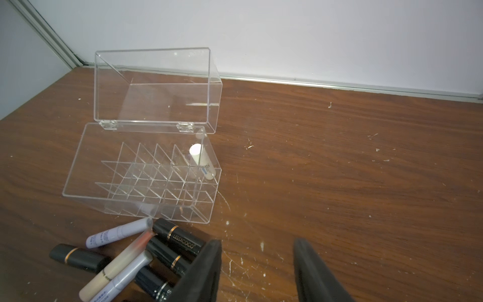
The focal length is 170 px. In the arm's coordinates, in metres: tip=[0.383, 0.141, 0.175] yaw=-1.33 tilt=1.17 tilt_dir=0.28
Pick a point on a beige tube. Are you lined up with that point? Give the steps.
Beige tube: at (124, 258)
Where the gripper would land if it went straight down: (258, 278)
Error right in the image ≈ -0.177 m
Error up in the image ≈ 0.018 m
Image right, in the arm's axes = (cos(yaw), sin(yaw)) = (cos(-1.33), sin(-1.33)) = (0.238, -0.971)
Image up, in the arm's axes = (-sin(yaw), cos(yaw)) = (0.971, 0.238)
Move = error right · image right + error up · image up = -0.177 · (0.238, -0.971) + 0.018 · (0.971, 0.238) = (-0.025, 0.176) m
New position = tip + move = (0.383, 0.141) + (-0.025, 0.176) = (0.358, 0.317) m
Length of the move = √((-0.025)² + 0.176²) = 0.178 m
Lined up (within 0.02 m)? 0.178 ≥ 0.02, so no
